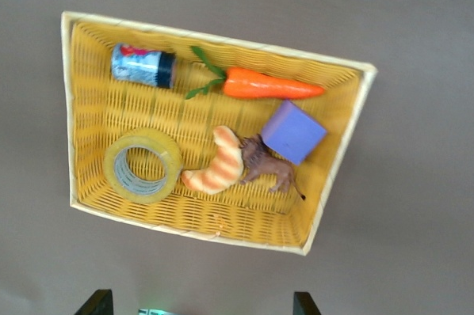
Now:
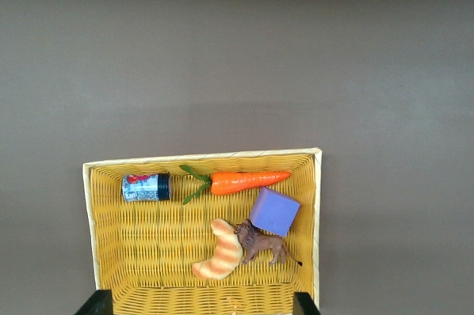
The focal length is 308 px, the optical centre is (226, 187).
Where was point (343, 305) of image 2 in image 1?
[333, 247]
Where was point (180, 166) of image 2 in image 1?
[191, 47]
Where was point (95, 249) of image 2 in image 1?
[71, 130]
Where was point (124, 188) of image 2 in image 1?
[115, 61]
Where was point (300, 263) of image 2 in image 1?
[303, 197]
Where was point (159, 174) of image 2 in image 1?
[162, 52]
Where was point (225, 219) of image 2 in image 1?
[232, 128]
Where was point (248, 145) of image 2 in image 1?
[283, 40]
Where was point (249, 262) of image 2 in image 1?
[247, 183]
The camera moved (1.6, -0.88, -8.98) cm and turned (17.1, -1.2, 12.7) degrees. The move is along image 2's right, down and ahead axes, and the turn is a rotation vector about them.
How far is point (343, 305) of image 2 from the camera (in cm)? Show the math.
Match in image 1: (333, 247)
Lens distortion: small
Corrected for the turn = (333, 247) rotated by (-17.1, 1.2, -12.7) degrees = (374, 322)
Shift in x = 374 − 343 = 31 px
Pixels from centre = 374 − 226 = 148 px
Depth = (focal length × move right − pixels from centre × move ahead) / shift = (308 × 1.6 − 148 × (-8.98)) / 31 = (492.8 − (-1329.04)) / 31 = 1821.84 / 31 = 58.8 cm
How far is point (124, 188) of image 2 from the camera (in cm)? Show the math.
Match in image 1: (115, 61)
Lens distortion: small
Corrected for the turn = (115, 61) rotated by (-17.1, 1.2, -12.7) degrees = (115, 183)
Shift in x = 115 − 124 = -9 px, too small to triangulate
Depth by eye ≈ 51.5 cm
